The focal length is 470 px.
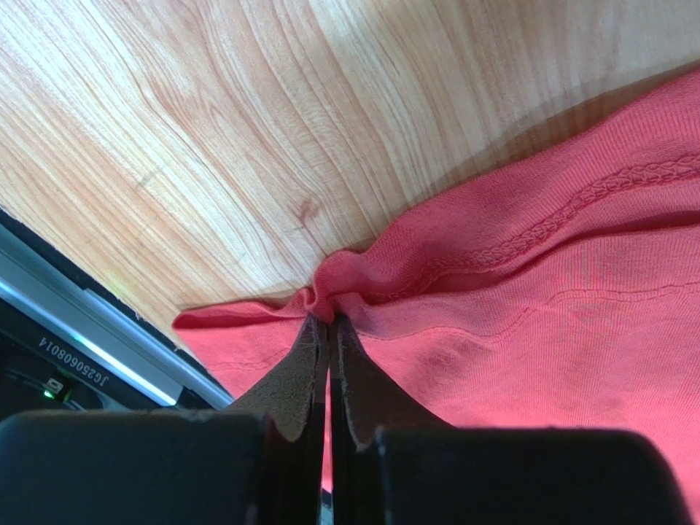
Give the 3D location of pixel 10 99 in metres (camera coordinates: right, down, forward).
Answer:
(-0.081, -0.039, 0.109)

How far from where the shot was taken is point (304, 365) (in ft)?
0.33

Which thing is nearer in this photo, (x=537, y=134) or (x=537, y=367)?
(x=537, y=134)

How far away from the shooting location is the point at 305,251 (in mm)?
131

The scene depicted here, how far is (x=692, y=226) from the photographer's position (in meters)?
0.10

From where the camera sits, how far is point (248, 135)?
10.6 centimetres

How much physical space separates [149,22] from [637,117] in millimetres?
94

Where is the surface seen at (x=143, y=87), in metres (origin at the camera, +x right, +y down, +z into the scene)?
(-0.045, -0.038, 0.101)

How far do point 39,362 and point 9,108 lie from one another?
0.380 ft

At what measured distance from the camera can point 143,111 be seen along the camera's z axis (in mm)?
106

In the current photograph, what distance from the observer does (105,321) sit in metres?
0.20

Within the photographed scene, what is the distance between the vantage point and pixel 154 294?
159 millimetres

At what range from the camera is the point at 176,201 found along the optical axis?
0.12 meters

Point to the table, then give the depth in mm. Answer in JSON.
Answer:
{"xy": [133, 131], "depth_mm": 110}

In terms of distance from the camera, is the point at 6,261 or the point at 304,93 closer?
the point at 304,93

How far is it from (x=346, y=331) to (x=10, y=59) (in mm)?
101

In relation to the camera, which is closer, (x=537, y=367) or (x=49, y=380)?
(x=537, y=367)
